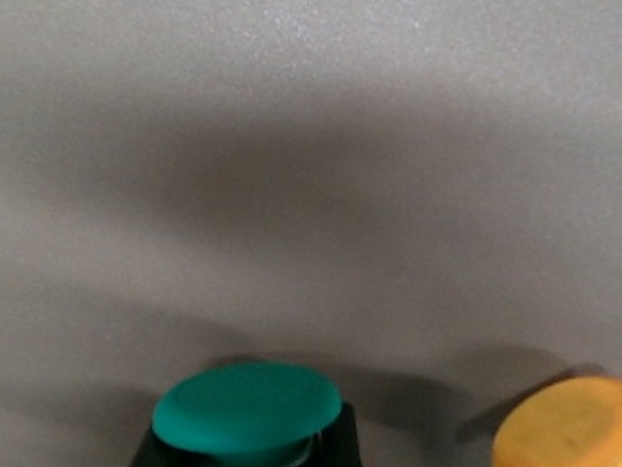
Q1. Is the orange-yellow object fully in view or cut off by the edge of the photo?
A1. Cut off by the edge

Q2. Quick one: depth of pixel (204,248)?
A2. 164mm

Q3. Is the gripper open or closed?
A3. It can't be told from this photo, because no gripper jaws are clearly visible.

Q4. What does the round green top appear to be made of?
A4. Plastic, by the look of it

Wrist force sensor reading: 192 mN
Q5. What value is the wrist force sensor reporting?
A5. The wrist force sensor is reporting 192 mN.

